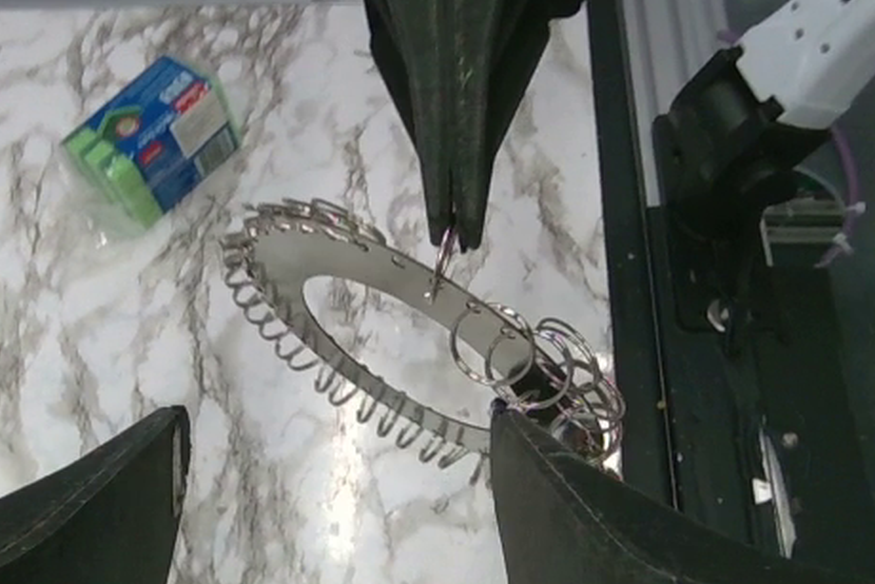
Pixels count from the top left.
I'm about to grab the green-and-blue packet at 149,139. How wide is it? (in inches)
I'd estimate 4.9 in.
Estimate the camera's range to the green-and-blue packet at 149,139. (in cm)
I'd say 57.3 cm.
